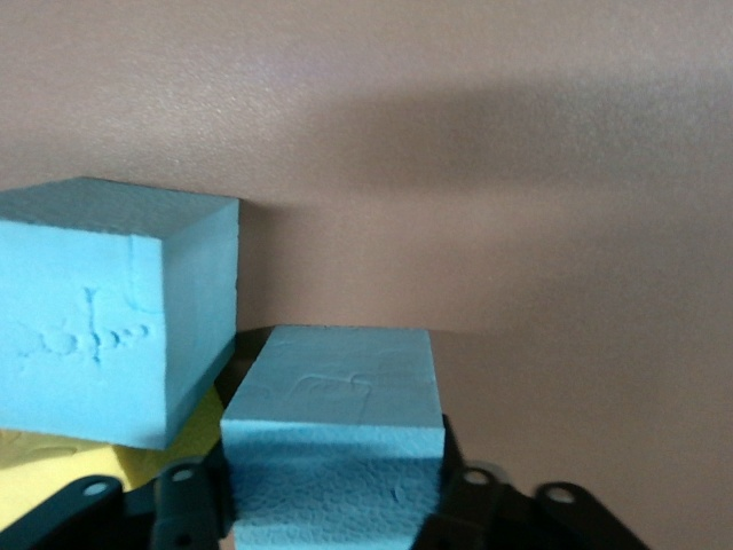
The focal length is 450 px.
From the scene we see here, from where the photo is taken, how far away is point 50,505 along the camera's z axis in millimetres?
100

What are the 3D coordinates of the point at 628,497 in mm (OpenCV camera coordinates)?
(114, 96, 194)

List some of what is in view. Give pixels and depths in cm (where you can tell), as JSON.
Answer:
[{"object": "yellow cube", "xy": [69, 471]}, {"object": "light blue cube", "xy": [333, 430], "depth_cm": 11.8}]

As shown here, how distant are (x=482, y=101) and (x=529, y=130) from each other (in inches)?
0.73

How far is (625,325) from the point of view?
0.168 metres

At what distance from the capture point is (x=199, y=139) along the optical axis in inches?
5.96

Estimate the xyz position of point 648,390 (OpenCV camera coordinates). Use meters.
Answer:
(0.112, 0.044, 0.177)

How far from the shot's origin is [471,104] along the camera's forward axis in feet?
0.476

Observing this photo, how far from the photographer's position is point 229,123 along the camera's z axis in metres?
0.149

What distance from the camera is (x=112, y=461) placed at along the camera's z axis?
0.405ft

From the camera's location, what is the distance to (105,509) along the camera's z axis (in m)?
0.101

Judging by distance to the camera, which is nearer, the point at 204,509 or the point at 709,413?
the point at 204,509

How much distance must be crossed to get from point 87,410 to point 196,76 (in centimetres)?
10.7

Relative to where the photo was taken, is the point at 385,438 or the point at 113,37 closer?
the point at 385,438

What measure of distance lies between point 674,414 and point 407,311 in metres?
0.119

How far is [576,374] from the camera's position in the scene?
175mm

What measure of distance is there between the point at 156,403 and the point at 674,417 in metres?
0.193

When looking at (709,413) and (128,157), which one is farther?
(709,413)
